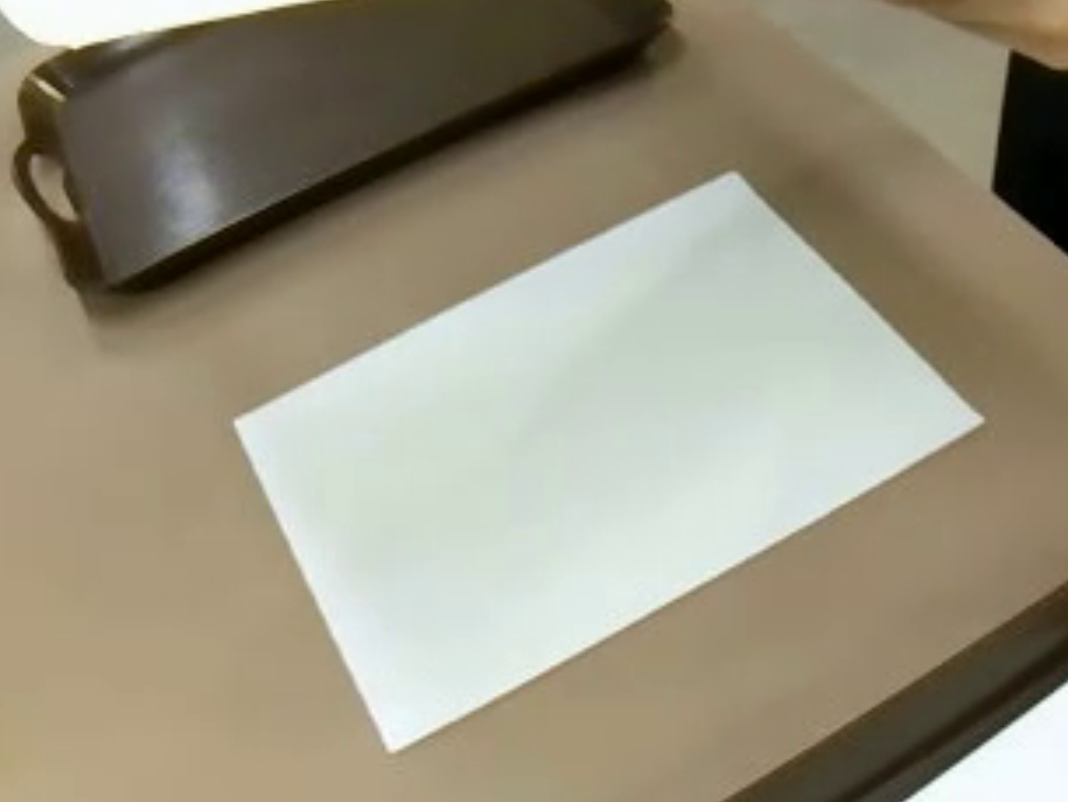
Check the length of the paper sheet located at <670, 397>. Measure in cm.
29.1 centimeters

